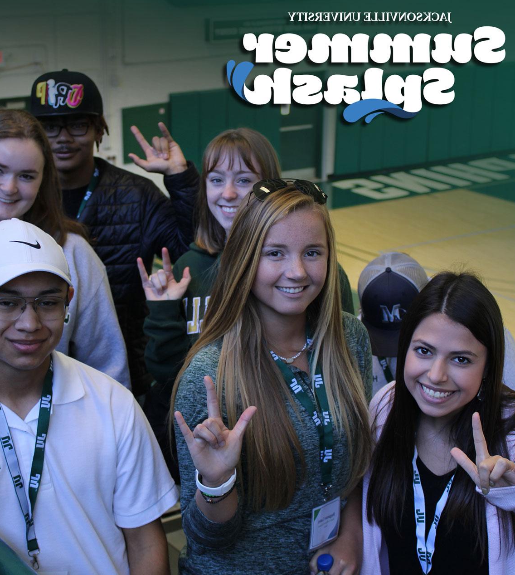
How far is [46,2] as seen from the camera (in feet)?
27.4

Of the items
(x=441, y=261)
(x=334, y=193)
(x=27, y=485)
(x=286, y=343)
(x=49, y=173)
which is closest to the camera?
(x=27, y=485)

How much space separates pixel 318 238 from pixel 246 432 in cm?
53

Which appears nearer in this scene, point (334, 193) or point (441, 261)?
point (441, 261)

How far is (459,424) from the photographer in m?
1.98

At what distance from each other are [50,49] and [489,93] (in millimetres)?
5396

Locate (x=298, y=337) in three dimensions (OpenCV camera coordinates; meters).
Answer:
(0.11, 0.14, 2.02)

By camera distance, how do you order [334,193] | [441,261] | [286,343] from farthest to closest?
[334,193] → [441,261] → [286,343]

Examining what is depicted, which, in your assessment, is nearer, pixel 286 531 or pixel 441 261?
pixel 286 531

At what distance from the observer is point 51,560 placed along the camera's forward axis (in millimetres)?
1678

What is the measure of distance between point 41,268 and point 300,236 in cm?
65

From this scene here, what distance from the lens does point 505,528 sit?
1843 mm

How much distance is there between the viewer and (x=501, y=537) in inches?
72.5

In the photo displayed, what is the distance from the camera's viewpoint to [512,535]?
184 centimetres

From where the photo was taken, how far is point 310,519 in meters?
1.91

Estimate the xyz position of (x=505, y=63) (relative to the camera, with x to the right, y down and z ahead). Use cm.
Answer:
(296, -268, 882)

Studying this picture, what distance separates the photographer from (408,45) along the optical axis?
9.26m

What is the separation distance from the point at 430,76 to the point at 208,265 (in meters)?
7.56

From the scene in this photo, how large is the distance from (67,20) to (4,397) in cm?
783

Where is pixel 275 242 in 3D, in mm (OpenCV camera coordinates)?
(47, -115, 1889)

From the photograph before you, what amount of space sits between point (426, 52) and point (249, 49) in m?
2.63

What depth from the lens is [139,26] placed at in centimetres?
931
